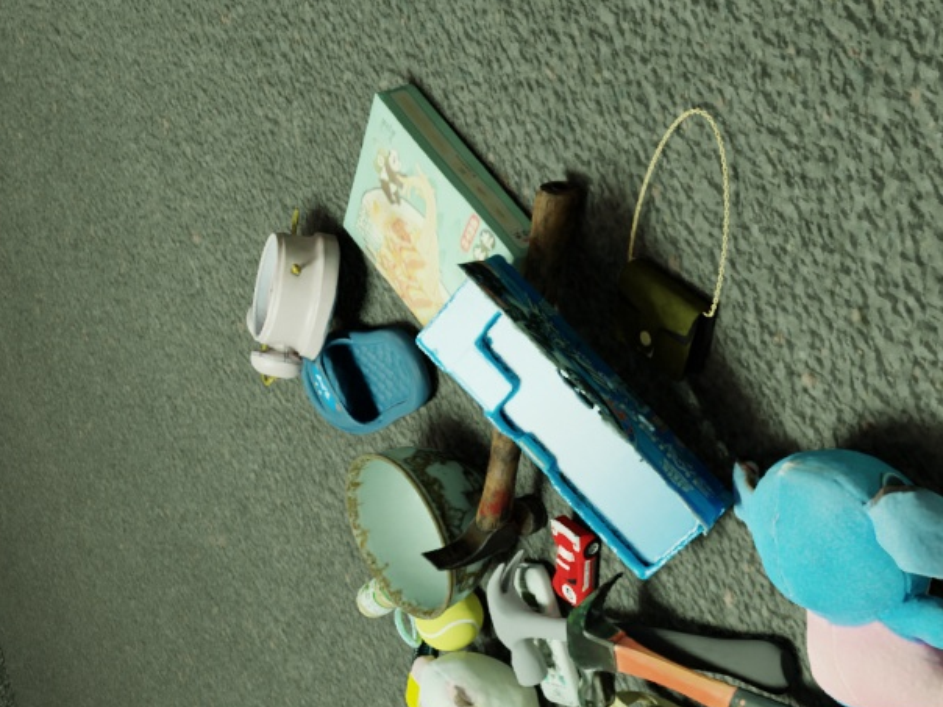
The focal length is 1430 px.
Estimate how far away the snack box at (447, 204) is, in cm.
114.0
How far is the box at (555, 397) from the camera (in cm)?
98.4
